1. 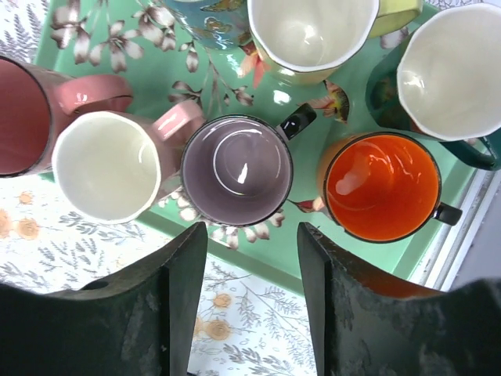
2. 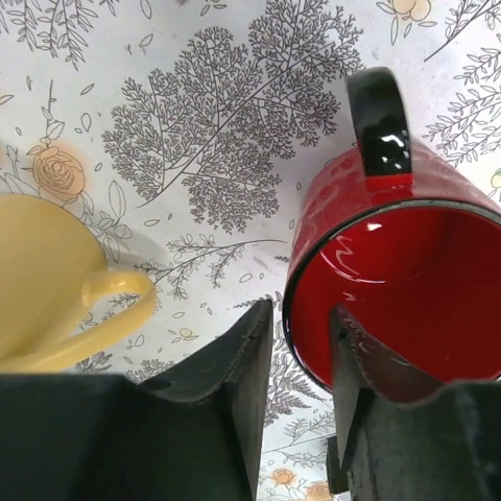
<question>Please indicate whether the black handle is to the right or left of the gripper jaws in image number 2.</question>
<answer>right</answer>
